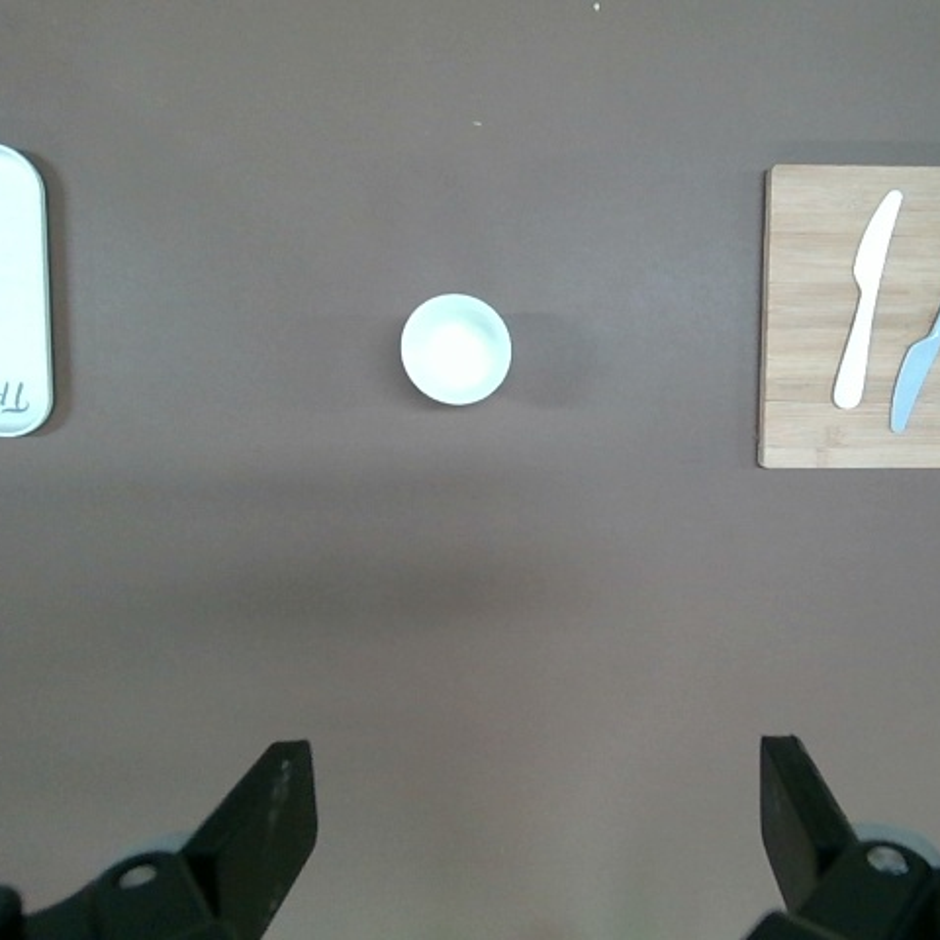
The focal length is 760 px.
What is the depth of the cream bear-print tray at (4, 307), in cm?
57.8
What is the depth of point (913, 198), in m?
0.59
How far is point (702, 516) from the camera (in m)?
0.63
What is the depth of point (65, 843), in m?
0.65
